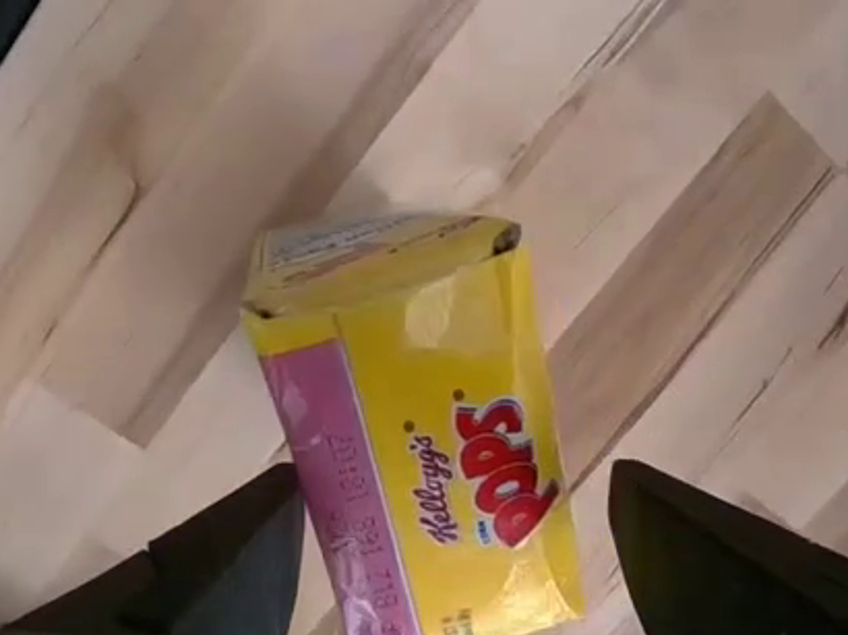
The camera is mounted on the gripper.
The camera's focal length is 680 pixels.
Please tell me the depth of the yellow box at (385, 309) as seen from the camera.
Roughly 98 millimeters.
My camera shows the yellow box; should I move up or down in this frame to point straight at it?
Head up to aim at the yellow box.
To center the gripper on the yellow box, go left or right?
Pretty sure it's left.
